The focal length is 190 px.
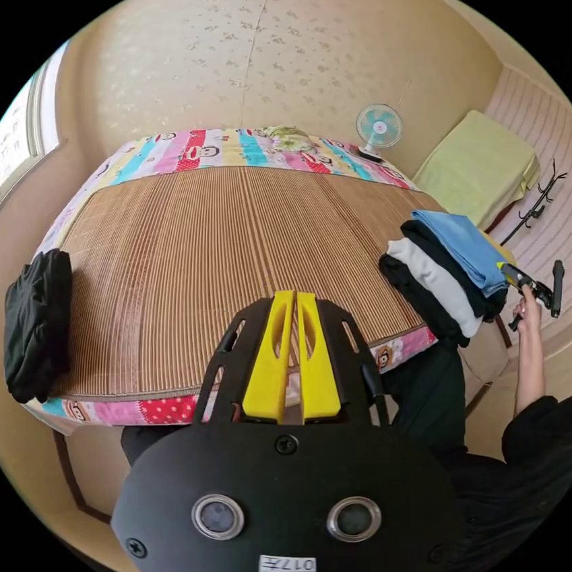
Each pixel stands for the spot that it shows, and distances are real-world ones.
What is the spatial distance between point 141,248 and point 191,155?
0.675 meters

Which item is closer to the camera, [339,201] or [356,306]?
[356,306]

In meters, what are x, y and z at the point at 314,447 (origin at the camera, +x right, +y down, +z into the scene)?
(0.008, 0.047, 0.043)

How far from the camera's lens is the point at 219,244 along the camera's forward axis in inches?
18.88

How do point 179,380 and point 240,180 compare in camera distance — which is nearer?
point 179,380

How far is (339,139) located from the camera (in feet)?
4.360

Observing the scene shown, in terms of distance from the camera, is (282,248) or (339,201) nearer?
(282,248)

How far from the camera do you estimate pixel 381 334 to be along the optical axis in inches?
16.06

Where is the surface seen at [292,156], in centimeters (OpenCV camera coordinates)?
(3.0, -73.5, 94.2)

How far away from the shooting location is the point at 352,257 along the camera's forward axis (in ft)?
1.785

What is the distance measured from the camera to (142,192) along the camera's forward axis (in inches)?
22.64

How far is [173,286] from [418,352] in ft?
2.090

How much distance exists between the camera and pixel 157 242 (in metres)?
0.451

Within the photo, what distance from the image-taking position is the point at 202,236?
485 mm

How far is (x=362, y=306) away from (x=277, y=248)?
26.8 cm

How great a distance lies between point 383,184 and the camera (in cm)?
96.8

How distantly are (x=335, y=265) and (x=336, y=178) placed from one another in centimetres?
61.1

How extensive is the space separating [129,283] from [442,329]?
855 millimetres

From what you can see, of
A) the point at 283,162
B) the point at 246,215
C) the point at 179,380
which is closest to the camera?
the point at 179,380

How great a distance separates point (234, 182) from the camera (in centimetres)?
66.8

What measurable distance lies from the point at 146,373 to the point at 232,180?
70.4 cm

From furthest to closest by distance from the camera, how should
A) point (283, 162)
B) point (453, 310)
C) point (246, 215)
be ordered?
point (283, 162)
point (246, 215)
point (453, 310)

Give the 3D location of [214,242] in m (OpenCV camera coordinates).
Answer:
(-0.190, -0.117, 0.481)
